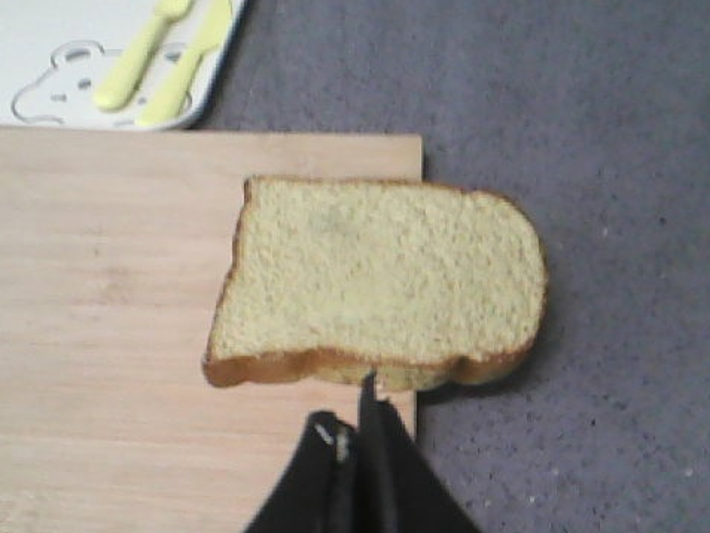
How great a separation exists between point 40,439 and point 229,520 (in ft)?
0.285

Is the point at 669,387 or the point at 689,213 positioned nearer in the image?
the point at 669,387

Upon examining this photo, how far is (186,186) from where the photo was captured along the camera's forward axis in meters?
0.390

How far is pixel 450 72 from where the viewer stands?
0.481 meters

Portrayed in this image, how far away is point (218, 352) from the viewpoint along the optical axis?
0.298 metres

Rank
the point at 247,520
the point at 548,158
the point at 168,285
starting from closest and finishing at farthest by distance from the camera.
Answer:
1. the point at 247,520
2. the point at 168,285
3. the point at 548,158

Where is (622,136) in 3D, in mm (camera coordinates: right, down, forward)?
(154, -75, 428)

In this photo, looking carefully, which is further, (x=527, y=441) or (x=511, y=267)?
(x=511, y=267)

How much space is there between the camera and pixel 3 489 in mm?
280

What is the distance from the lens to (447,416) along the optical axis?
1.022 feet

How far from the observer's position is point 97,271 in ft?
1.156

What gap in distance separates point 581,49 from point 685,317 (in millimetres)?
227

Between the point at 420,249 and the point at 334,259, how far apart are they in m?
0.039

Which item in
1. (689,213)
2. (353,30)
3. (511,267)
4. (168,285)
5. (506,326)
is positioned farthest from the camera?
(353,30)

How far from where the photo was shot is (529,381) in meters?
0.320

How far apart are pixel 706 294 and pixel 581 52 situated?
21.0 cm

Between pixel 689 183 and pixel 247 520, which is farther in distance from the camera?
pixel 689 183

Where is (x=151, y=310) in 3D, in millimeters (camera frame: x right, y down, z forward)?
(-94, 20, 336)

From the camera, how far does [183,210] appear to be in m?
0.378

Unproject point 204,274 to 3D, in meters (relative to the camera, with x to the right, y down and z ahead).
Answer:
(-0.072, 0.004, 0.350)

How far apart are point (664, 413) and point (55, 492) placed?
245mm

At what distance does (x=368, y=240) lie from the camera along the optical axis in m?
0.336

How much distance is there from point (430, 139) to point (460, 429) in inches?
7.51
